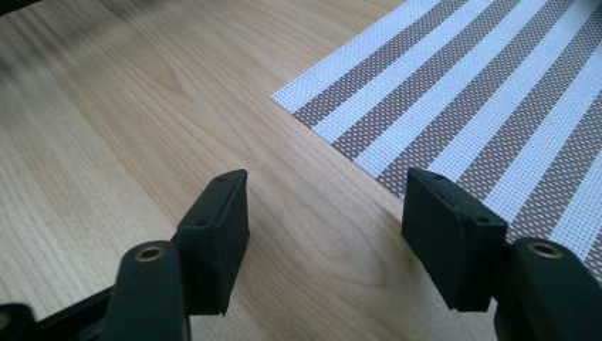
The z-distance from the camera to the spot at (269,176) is 0.12 m.
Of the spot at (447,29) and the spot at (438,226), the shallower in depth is the spot at (438,226).
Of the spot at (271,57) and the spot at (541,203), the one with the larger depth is the spot at (271,57).
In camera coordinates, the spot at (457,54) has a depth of 0.15 m.
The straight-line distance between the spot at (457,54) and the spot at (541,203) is 0.08 m.
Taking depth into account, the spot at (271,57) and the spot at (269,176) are 0.07 m apart.
